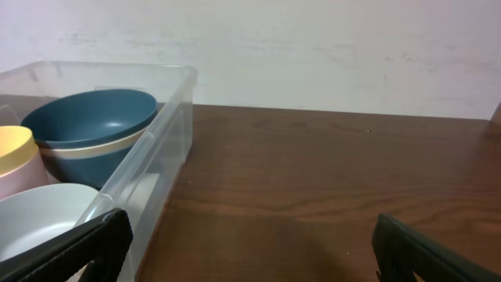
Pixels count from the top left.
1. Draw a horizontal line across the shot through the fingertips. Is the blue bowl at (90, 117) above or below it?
Above.
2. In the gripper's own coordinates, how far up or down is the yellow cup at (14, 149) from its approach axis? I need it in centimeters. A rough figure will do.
Down: 4 centimeters.
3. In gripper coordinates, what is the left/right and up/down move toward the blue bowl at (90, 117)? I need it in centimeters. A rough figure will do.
Left: 25 centimeters, then down: 6 centimeters.
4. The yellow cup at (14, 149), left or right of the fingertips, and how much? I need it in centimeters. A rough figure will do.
Left: 22 centimeters.
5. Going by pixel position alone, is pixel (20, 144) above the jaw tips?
Yes.
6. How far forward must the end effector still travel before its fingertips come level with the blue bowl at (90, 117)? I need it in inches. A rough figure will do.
12 inches.
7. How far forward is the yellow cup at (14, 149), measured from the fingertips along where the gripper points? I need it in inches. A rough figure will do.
5 inches.
